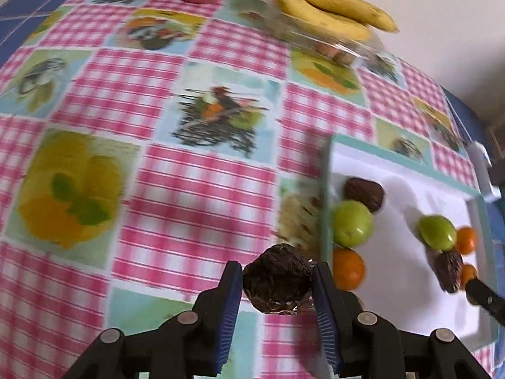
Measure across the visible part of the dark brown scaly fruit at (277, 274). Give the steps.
Real size: about 3.5 cm
Edges: (276, 314), (279, 244)
Apparent size = sqrt((279 - 276)^2 + (314 - 244)^2) = 70 px
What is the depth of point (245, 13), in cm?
36.2
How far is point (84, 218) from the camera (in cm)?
17.4
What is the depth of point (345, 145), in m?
0.27
